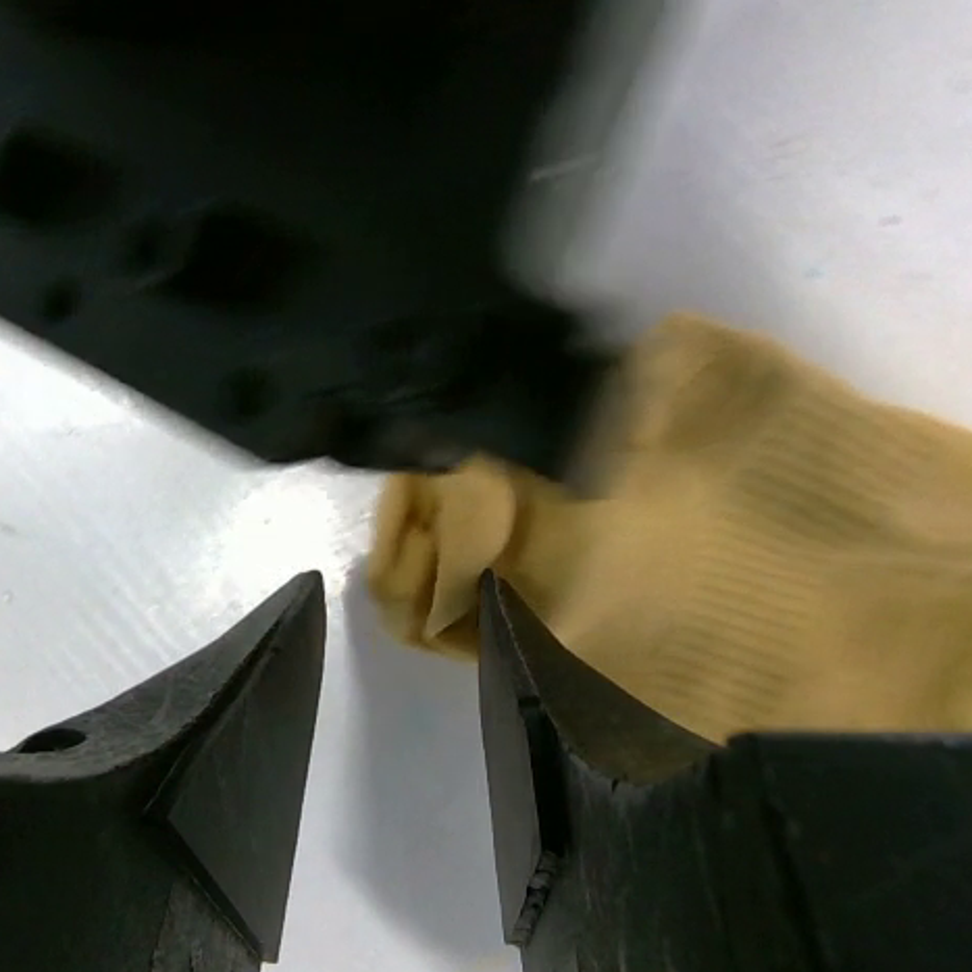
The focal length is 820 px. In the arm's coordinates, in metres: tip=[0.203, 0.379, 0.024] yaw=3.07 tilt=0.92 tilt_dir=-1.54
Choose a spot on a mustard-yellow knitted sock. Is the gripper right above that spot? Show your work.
Mustard-yellow knitted sock: pixel (800, 556)
Spot straight below the gripper: (404, 593)
Offset right in the picture ≈ 0.073 m
Offset up in the picture ≈ 0.007 m
Picture right, in the arm's axes = (cos(yaw), sin(yaw)) = (cos(3.07), sin(3.07)) = (-0.997, 0.072)
Picture up, in the arm's axes = (-sin(yaw), cos(yaw)) = (-0.072, -0.997)
Move = offset right * picture right + offset up * picture up = 0.073 * (-0.997, 0.072) + 0.007 * (-0.072, -0.997) = (-0.073, -0.002) m
New position = tip + move = (0.203, 0.379) + (-0.073, -0.002) = (0.130, 0.377) m
Length of the move = sqrt((-0.073)^2 + (-0.002)^2) = 0.073 m
Lined up (within 0.02 m)? 0.073 >= 0.02, so no
